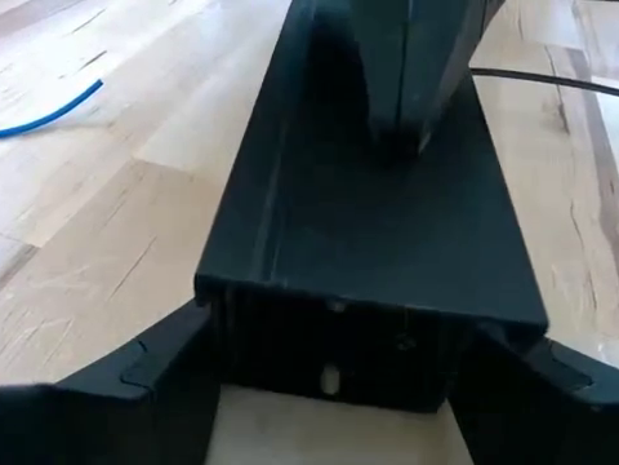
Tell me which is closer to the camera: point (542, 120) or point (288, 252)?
point (288, 252)

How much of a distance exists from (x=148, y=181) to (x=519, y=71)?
19.0 cm

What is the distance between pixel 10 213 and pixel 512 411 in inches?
5.74

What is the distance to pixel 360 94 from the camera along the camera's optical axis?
11.8cm

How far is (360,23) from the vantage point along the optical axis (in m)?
0.099

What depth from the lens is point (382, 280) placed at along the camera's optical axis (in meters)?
0.076

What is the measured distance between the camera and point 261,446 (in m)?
0.091

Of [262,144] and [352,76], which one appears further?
[352,76]

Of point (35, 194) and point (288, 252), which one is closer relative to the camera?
point (288, 252)

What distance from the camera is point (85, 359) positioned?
0.324 ft

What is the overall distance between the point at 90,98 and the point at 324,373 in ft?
0.508

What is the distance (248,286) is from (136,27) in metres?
0.206

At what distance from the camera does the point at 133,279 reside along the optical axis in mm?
115

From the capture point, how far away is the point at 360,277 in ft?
0.251

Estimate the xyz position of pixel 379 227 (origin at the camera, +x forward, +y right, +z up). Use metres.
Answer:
(0.085, 0.014, 0.001)

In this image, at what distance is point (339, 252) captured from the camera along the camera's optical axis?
80 millimetres

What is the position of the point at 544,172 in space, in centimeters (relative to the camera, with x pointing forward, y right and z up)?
(16.3, 9.0, 2.3)

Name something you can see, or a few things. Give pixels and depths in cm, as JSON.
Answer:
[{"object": "long black slotted plastic bar", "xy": [369, 258], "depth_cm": 8.0}]
